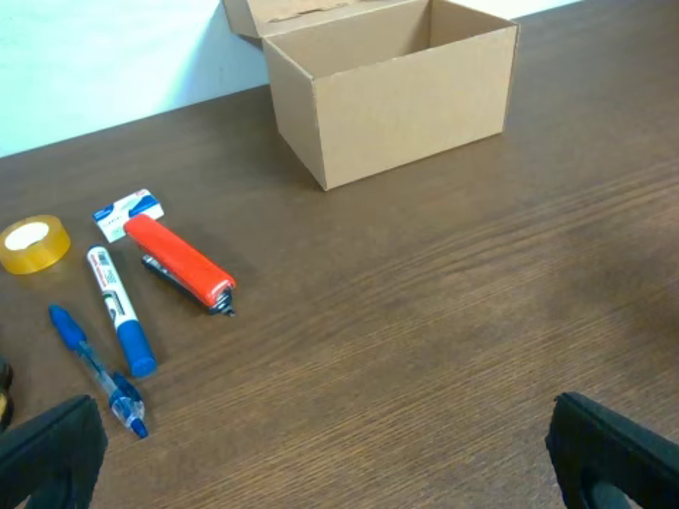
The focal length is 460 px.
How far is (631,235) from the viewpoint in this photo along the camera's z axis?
33.3 cm

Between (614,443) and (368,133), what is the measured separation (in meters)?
0.342

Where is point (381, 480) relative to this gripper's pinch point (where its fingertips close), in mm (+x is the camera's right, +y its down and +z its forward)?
(23, 77, 130)

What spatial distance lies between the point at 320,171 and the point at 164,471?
0.261 metres

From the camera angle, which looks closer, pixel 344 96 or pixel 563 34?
pixel 344 96

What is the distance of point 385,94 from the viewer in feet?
1.223

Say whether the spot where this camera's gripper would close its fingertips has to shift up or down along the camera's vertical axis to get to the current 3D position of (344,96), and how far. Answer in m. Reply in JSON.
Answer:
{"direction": "up", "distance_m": 0.158}

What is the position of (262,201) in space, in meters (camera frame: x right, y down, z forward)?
(-0.069, -0.047, 0.410)

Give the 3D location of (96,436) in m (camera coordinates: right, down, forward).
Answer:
(-0.050, 0.037, 0.093)

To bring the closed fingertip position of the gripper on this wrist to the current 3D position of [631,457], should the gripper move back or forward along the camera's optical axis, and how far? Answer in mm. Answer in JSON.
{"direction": "back", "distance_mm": 23}

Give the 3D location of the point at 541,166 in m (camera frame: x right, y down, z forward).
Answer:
(0.178, -0.078, 0.409)

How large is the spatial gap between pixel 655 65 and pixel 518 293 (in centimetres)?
42.0

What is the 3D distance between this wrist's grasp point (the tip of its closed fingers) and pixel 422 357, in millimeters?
189

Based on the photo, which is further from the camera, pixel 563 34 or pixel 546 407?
pixel 563 34

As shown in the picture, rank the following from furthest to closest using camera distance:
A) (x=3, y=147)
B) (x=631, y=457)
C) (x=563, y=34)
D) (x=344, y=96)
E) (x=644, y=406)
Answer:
(x=563, y=34) > (x=3, y=147) > (x=344, y=96) > (x=644, y=406) > (x=631, y=457)

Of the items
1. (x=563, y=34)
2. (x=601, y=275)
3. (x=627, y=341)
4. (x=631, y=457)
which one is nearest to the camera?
(x=631, y=457)

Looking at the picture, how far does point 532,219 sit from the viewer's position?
1.169 ft

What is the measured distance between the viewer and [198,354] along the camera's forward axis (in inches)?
11.49

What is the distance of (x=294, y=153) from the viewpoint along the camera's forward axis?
46.6 cm

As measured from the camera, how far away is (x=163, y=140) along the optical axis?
0.516m

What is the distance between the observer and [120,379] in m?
0.276

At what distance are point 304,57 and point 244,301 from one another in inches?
10.72

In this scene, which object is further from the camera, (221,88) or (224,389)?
(221,88)

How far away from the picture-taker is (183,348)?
0.296m

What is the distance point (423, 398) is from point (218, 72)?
19.25 inches

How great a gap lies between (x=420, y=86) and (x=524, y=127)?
140 mm

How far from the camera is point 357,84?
36.0 centimetres
